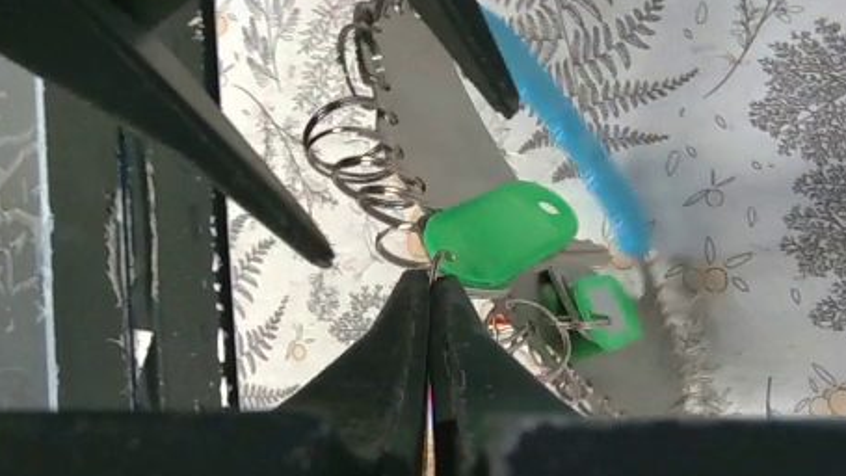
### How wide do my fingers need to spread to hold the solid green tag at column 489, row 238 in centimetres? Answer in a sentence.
A gripper closing on the solid green tag at column 489, row 238 needs an opening of about 2.1 cm.

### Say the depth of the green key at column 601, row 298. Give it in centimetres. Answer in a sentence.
Looking through the camera, the green key at column 601, row 298 is about 19.1 cm away.

